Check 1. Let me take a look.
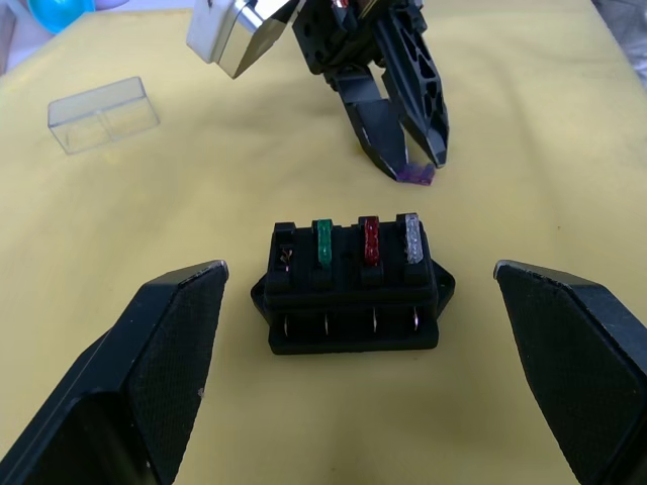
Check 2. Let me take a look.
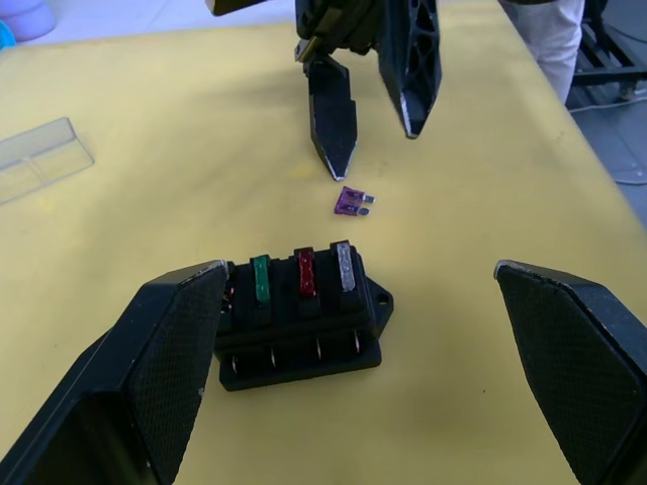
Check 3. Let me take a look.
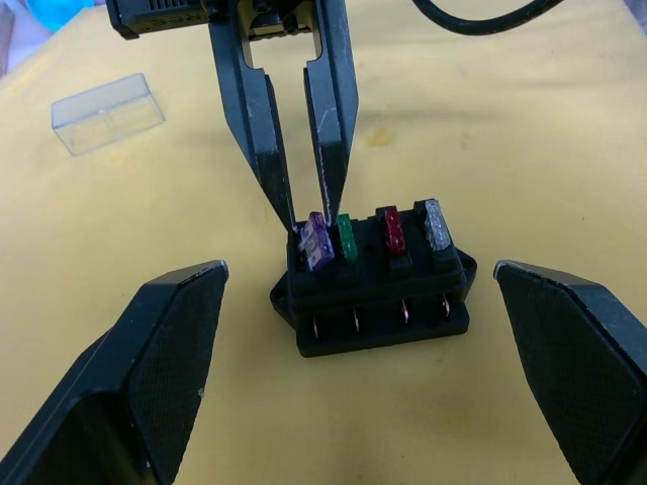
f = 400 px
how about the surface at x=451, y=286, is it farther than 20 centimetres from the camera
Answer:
No.
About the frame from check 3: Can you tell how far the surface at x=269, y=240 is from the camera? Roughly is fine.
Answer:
Roughly 19 centimetres.
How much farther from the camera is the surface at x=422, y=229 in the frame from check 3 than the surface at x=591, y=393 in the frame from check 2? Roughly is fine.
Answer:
8 centimetres.
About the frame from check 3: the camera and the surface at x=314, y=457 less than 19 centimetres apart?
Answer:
Yes.
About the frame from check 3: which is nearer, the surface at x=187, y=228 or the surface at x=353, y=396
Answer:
The surface at x=353, y=396.
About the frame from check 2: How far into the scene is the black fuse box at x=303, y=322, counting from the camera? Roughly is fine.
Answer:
Roughly 14 centimetres.
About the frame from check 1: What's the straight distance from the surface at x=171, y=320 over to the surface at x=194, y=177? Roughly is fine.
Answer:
Roughly 18 centimetres.
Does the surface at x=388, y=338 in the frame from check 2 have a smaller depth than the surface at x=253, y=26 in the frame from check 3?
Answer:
No.
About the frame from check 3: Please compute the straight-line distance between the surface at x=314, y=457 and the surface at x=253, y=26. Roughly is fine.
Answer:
Roughly 15 centimetres.
